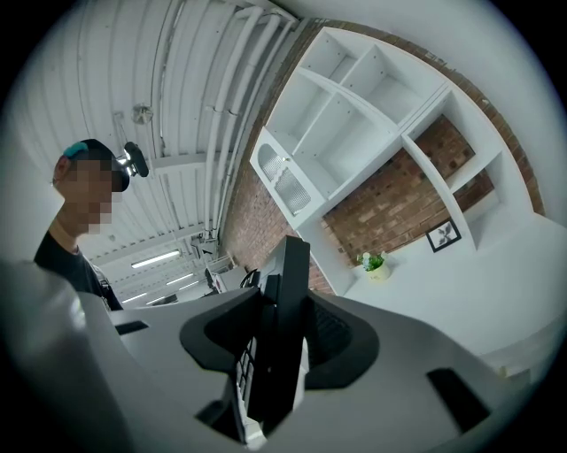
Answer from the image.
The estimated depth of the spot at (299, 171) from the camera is 0.676 m.
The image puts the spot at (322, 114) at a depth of 0.512 m.
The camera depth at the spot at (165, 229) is 2.493 m.
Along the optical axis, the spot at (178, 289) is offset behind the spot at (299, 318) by 4.471 m.
